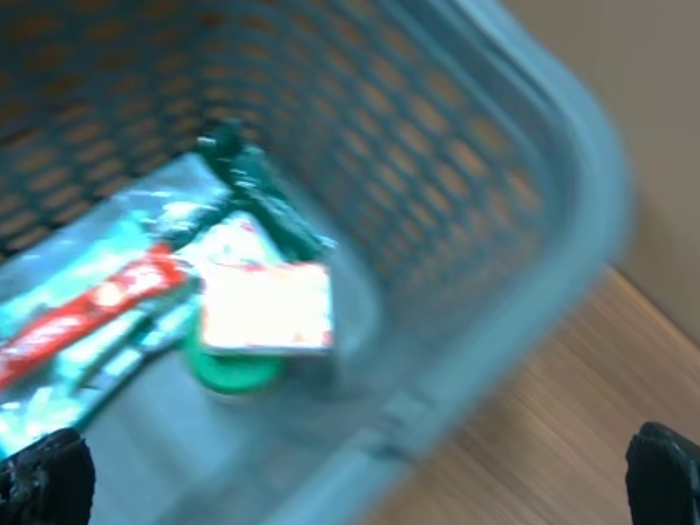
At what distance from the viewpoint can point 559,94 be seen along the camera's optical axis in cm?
24.1

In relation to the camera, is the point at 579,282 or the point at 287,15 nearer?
the point at 579,282

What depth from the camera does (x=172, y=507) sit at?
0.380 metres

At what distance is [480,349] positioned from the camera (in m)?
0.194

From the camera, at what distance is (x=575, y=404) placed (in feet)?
1.605

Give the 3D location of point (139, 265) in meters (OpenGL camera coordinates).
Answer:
(-0.150, -0.002, -0.388)

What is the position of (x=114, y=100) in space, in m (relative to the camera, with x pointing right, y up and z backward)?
(-0.155, 0.107, -0.359)

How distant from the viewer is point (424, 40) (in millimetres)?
276

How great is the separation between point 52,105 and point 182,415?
22.7 centimetres

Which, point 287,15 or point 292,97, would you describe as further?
point 292,97

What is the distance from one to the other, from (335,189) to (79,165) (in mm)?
184

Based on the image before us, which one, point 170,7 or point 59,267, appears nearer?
point 170,7

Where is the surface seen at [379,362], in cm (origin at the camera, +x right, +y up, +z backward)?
(2.1, -7.1, -38.7)

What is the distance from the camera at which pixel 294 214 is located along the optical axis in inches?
18.18

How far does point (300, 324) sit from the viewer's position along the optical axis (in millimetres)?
329

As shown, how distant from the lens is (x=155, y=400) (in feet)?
1.317

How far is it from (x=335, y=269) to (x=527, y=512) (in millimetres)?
260

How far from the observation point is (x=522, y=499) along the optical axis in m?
0.452

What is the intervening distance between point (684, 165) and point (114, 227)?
1.477 ft

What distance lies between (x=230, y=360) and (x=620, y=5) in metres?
0.369

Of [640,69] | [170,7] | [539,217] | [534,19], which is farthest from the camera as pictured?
[534,19]

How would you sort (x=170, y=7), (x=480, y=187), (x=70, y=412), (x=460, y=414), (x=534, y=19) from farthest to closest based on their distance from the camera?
(x=534, y=19), (x=70, y=412), (x=170, y=7), (x=480, y=187), (x=460, y=414)

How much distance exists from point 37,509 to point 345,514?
0.370 ft
